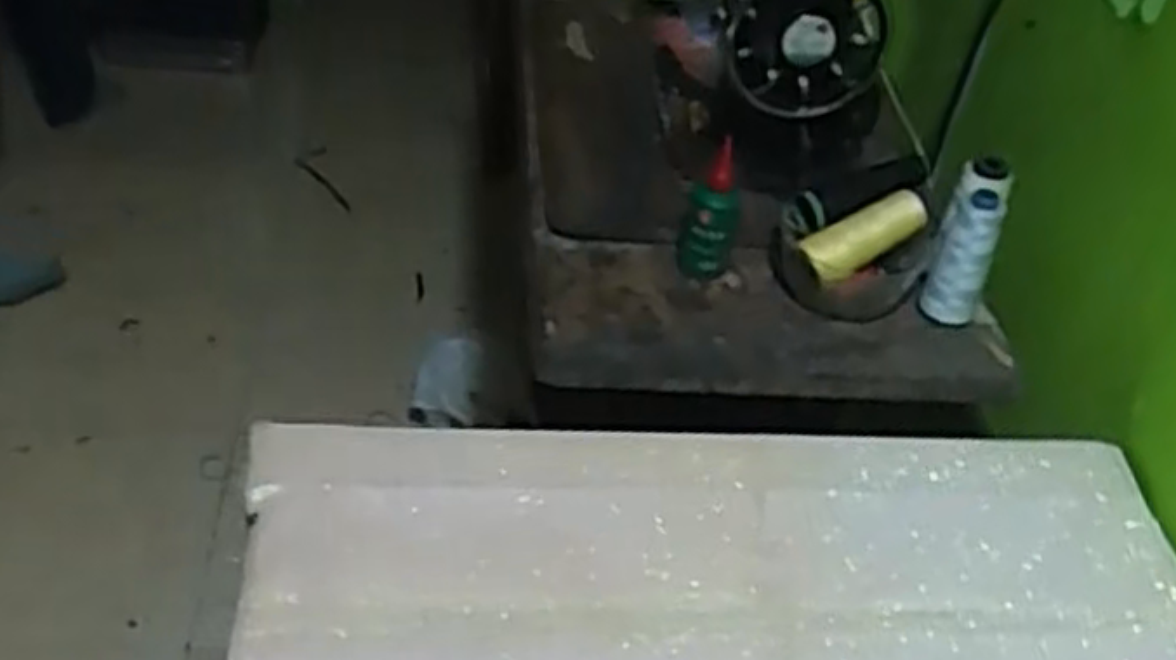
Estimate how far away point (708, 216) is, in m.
0.968
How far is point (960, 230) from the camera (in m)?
0.959
